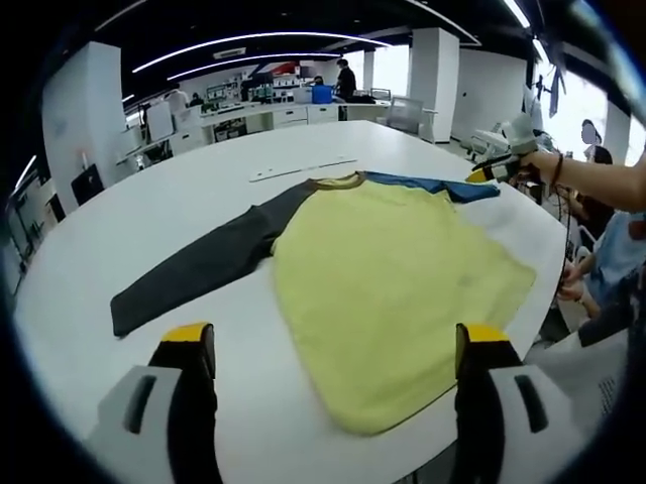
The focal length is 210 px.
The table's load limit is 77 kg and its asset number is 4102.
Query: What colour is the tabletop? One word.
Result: White
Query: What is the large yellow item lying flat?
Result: It is a long-sleeved shirt with a yellow body.
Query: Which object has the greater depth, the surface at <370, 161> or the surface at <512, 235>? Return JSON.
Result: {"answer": "surface at <370, 161>"}
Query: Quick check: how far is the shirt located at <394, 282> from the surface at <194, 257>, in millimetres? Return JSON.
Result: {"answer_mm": 282}
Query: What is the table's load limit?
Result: The table's load limit is 77 kg.
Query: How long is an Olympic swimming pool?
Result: 50 metres
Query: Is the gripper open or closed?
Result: Wide open
